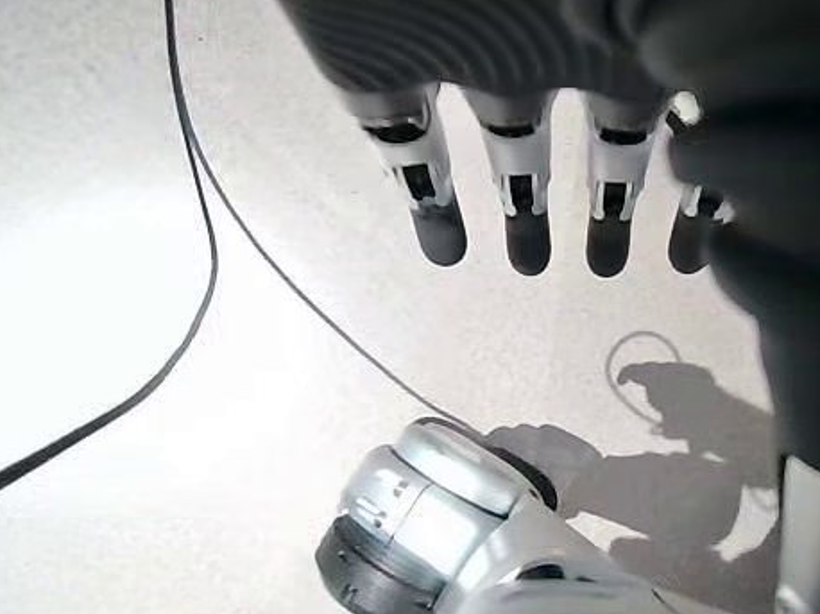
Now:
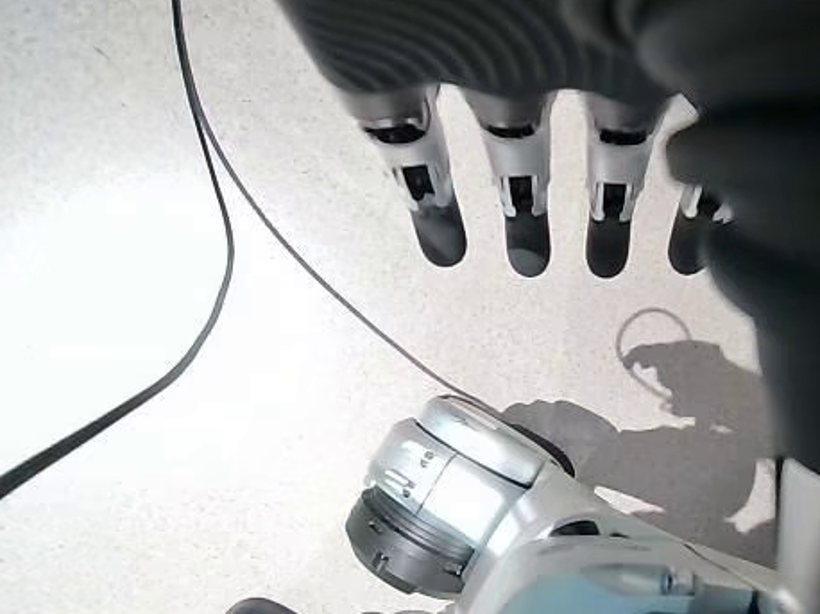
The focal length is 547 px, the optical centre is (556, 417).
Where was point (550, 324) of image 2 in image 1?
[536, 348]
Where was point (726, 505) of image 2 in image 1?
[711, 533]
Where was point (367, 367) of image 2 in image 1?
[350, 388]
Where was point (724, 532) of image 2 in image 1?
[707, 562]
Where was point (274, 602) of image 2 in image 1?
out of view
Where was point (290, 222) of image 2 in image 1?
[277, 242]
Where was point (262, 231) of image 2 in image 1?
[247, 248]
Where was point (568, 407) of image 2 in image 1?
[553, 431]
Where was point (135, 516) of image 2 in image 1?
[104, 535]
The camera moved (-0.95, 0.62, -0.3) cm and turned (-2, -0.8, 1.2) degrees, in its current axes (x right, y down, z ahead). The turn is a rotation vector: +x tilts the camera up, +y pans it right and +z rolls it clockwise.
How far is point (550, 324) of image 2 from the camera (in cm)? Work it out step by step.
In image 1: (536, 348)
Lens distortion: small
With the camera's turn undone = (536, 348) rotated by (2, 0.8, -1.2) degrees = (542, 329)
Shift in x = 542 - 550 = -8 px, too small to triangulate
Estimated depth ≈ 68.5 cm
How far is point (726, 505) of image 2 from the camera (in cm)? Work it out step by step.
In image 1: (711, 533)
Lens distortion: small
With the camera's turn undone = (711, 533) rotated by (2, 0.8, -1.2) degrees = (720, 510)
Shift in x = 720 - 726 = -6 px, too small to triangulate
Estimated depth ≈ 73.8 cm
